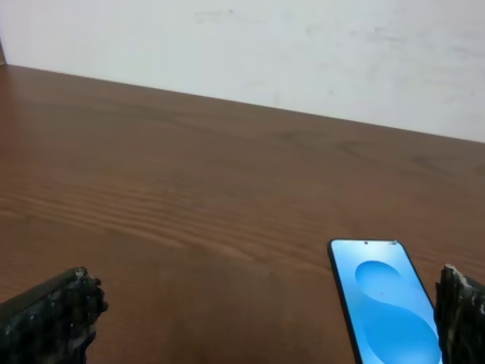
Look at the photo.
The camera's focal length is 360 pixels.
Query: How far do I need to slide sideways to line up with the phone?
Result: Right 9.4 centimeters.
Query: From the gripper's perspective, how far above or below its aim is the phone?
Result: Down 15.7 centimeters.
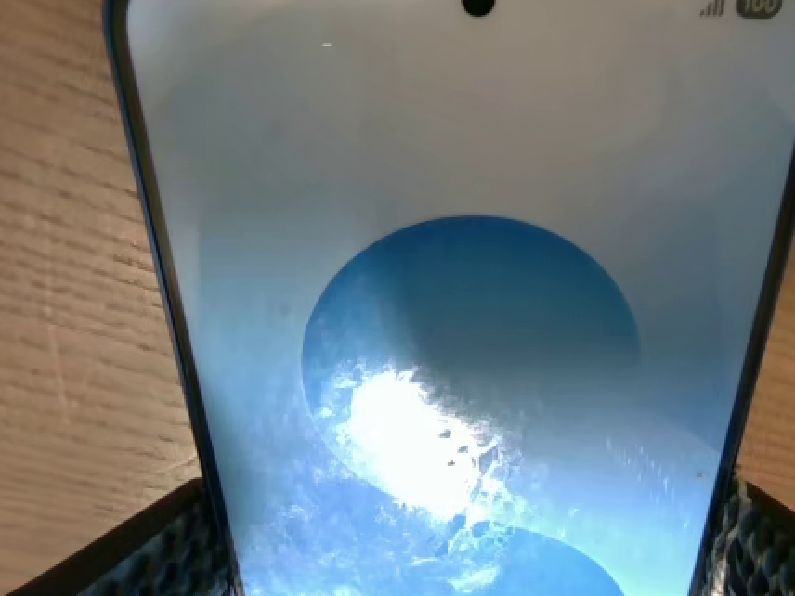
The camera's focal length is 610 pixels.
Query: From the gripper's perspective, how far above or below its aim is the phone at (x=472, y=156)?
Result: Up 5.7 centimeters.
